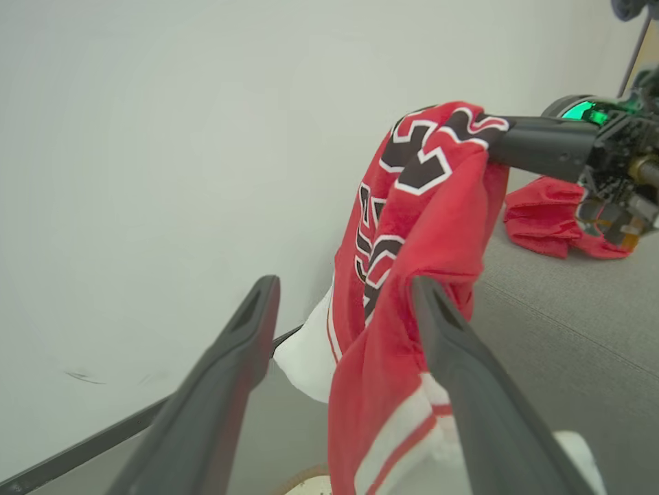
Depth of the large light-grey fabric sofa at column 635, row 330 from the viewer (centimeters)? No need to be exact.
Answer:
The distance between the lens and the large light-grey fabric sofa at column 635, row 330 is 34 centimeters.
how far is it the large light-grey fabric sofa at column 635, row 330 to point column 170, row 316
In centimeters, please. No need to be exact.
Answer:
The actual distance between the large light-grey fabric sofa at column 635, row 330 and point column 170, row 316 is close to 62 centimeters.
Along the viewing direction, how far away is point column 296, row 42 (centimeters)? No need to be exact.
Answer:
The distance from the camera to point column 296, row 42 is 46 centimeters.
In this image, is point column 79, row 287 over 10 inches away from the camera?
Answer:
Yes
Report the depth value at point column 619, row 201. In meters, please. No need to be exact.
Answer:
The distance between the lens and point column 619, row 201 is 0.14 meters.
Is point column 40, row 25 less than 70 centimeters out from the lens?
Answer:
Yes
